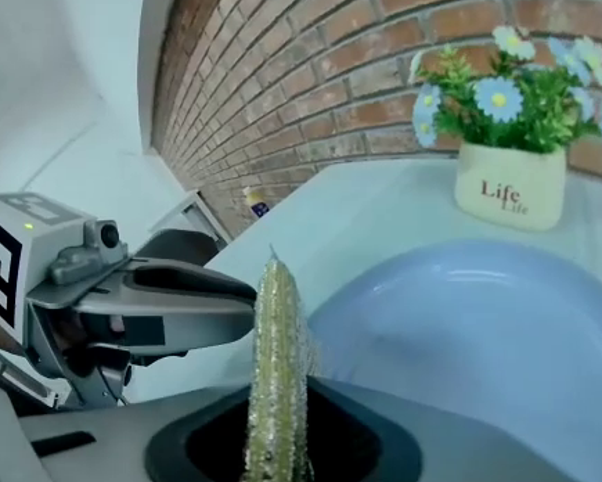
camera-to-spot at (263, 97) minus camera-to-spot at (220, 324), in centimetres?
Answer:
44.5 centimetres
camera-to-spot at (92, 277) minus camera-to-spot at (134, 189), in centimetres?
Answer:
-197.8 centimetres
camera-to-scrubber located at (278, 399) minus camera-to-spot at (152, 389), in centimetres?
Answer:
-12.7 centimetres
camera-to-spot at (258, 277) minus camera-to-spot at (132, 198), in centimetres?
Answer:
-179.7 centimetres
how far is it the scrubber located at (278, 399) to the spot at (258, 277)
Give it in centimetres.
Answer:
22.8 centimetres
